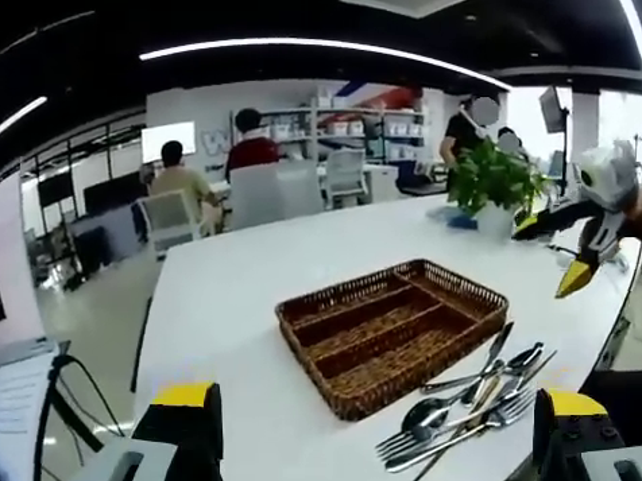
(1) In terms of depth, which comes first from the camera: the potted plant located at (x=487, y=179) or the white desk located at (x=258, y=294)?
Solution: The white desk
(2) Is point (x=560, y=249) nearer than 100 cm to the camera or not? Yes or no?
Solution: Yes
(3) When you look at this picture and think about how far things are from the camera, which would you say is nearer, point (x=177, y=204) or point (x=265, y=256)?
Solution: Point (x=265, y=256)
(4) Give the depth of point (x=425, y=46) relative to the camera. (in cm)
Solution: Roughly 344.6 cm
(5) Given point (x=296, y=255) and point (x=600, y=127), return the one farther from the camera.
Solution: Point (x=600, y=127)
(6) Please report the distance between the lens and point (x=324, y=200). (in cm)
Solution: Roughly 317.2 cm
